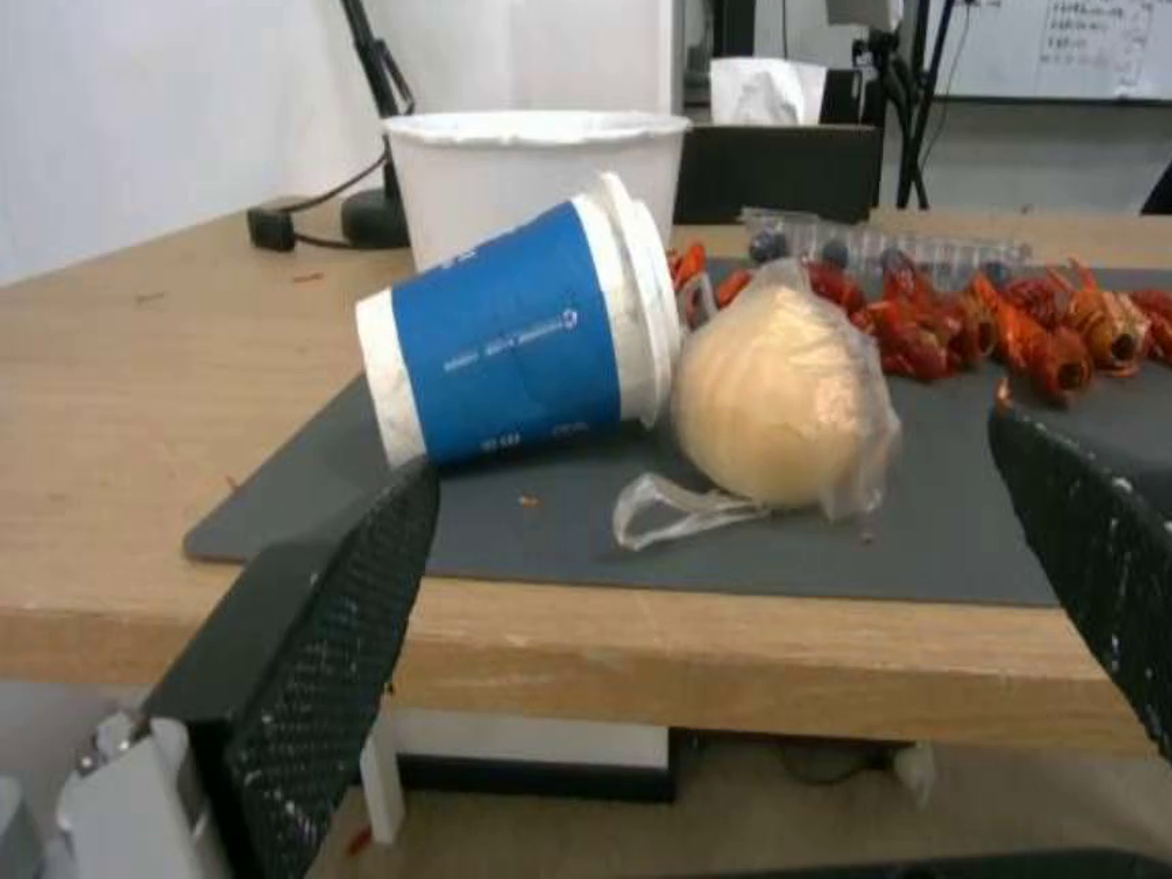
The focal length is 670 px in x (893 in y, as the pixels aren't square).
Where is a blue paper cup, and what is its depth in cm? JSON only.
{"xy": [543, 335], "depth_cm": 26.6}
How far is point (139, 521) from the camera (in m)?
0.26
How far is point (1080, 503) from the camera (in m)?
0.10
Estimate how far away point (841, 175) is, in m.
0.71
